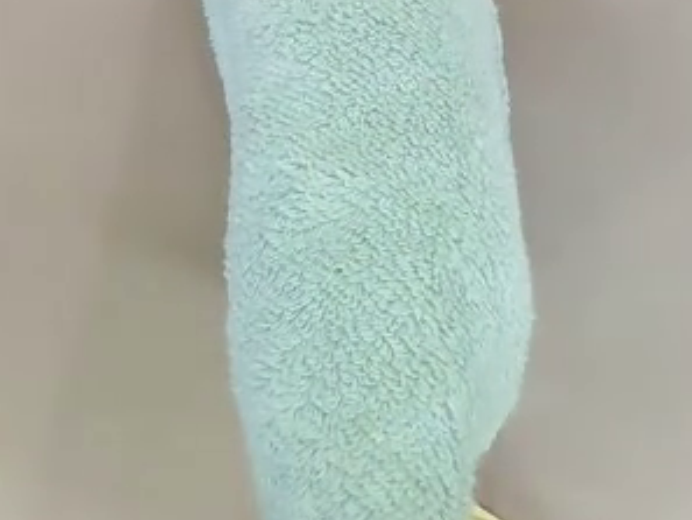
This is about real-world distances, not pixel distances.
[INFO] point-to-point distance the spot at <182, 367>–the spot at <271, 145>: 6.4 inches.
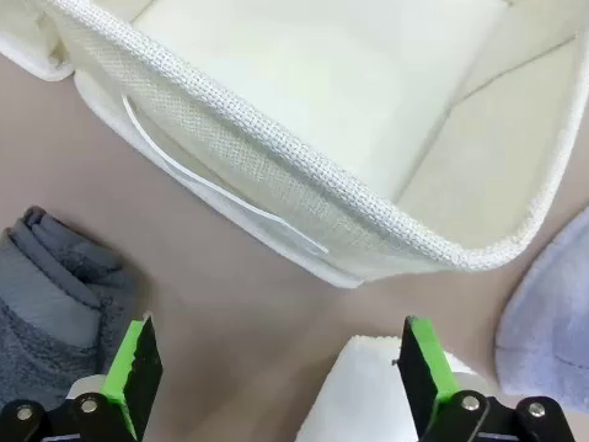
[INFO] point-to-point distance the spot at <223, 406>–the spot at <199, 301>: 2.5 inches.
